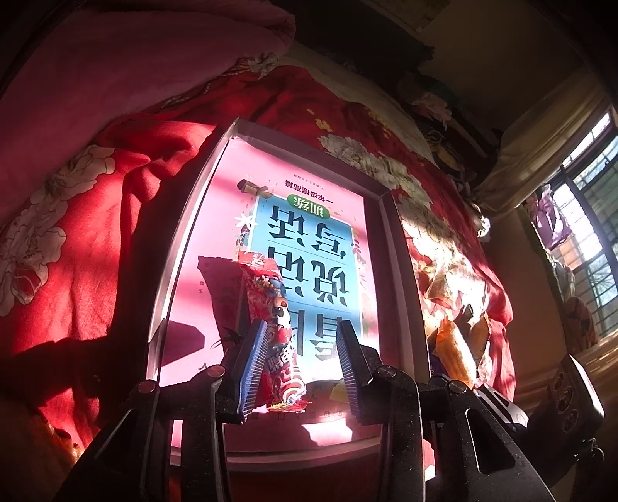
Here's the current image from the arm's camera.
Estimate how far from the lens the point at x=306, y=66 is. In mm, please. 654
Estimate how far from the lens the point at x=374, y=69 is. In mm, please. 1339
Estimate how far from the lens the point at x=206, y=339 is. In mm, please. 142
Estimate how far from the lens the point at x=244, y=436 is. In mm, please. 121
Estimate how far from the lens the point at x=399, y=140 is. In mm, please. 562
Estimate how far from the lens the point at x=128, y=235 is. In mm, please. 145
